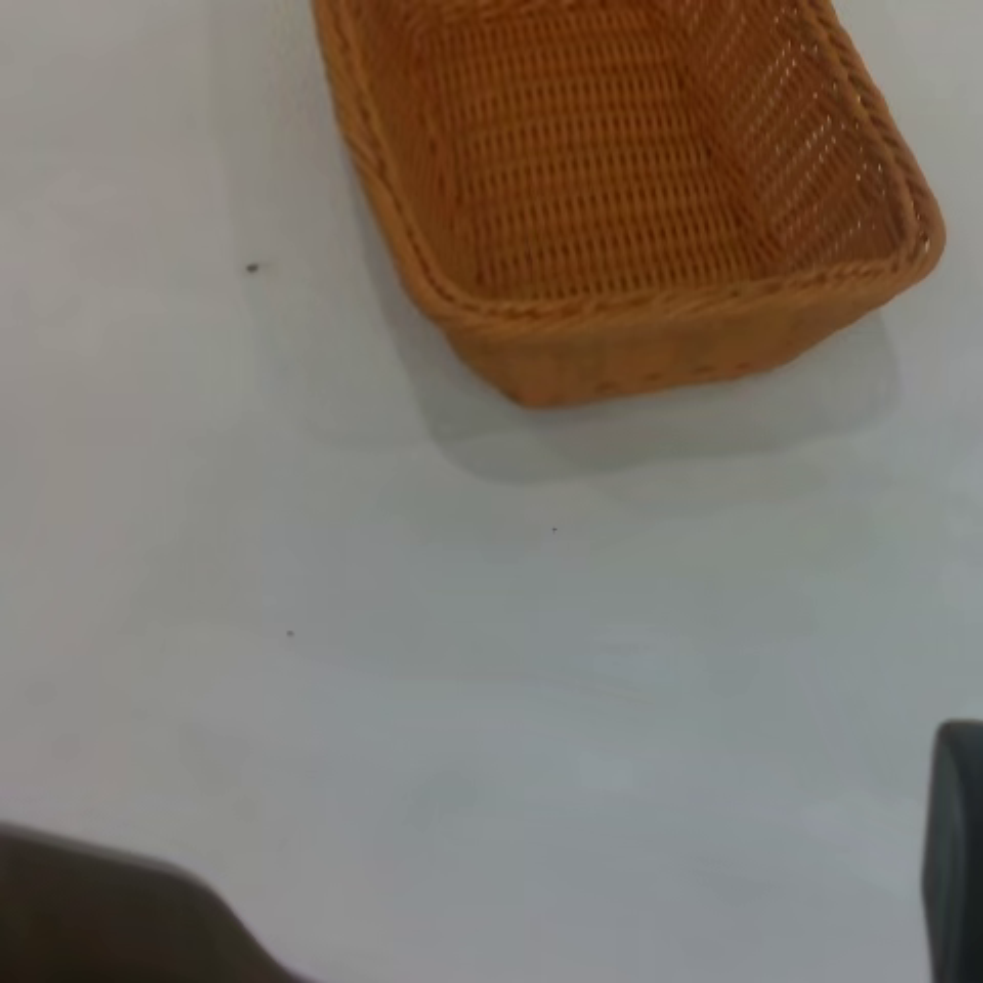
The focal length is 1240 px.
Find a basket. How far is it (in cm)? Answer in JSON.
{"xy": [635, 195], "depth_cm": 54.9}
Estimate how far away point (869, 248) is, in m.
0.467
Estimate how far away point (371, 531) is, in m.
0.464
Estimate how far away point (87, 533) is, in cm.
45.2
